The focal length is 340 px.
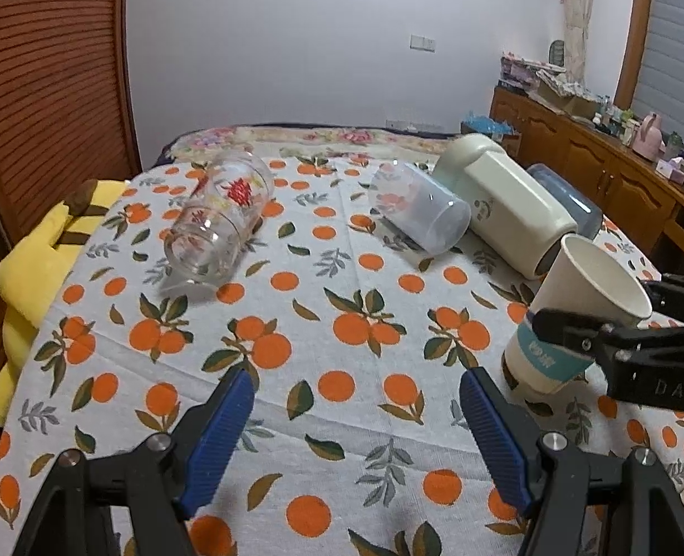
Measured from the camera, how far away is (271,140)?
1.197 m

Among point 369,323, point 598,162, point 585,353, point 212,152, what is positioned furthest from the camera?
point 598,162

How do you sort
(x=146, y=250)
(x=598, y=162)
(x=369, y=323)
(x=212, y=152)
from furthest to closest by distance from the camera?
(x=598, y=162) > (x=212, y=152) > (x=146, y=250) > (x=369, y=323)

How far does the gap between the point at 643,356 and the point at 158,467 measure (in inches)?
6.38

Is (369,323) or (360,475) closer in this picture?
(360,475)

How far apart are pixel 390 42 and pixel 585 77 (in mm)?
1312

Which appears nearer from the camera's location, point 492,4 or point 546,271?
point 546,271

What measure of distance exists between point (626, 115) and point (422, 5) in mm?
1381

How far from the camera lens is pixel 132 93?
1639 millimetres

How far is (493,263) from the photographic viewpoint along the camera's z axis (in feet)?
0.950

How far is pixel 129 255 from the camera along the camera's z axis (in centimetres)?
25.6

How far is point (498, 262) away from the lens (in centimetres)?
29.2

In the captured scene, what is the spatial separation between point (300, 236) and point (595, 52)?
7.939 ft

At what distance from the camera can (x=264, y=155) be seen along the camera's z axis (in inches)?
42.72

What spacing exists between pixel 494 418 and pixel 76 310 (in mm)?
274

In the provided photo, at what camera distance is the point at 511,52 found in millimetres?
1795

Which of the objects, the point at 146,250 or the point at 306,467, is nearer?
the point at 306,467

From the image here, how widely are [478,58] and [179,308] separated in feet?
7.996

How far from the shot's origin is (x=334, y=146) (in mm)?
1203

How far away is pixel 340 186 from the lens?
37.1 centimetres

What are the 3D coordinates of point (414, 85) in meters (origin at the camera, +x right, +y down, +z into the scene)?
(0.464, -1.263, 1.956)

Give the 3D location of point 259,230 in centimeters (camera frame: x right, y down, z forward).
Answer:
(-7.3, -4.2, 29.4)

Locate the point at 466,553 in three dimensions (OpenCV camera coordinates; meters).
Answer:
(0.057, 0.131, 0.115)
